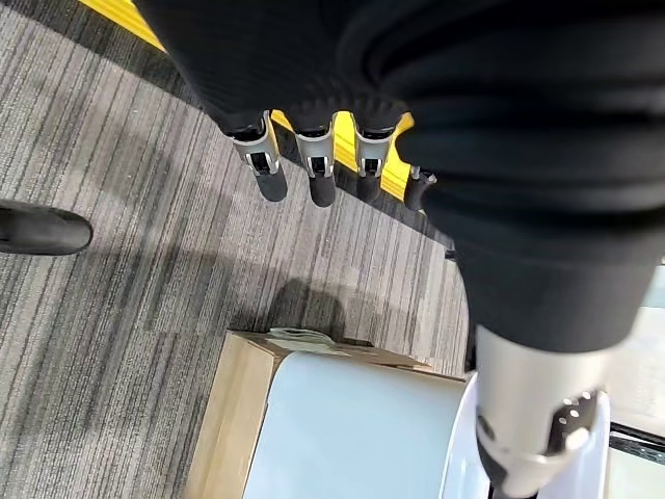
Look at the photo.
the surface at column 215, row 359 z distance from camera (millimetres): 606
d(the surface at column 396, row 442, the surface at column 33, row 190) (millimetres): 560
lens-to-surface at column 480, row 479 distance (millimetres): 190
distance from camera to the surface at column 396, row 442 (millimetres): 269
the surface at column 135, row 153 depth from viewpoint (millimetres): 520
distance from the surface at column 480, row 479 to the surface at column 215, row 359 (millimetres): 522
depth to the surface at column 33, row 190 (millimetres): 448
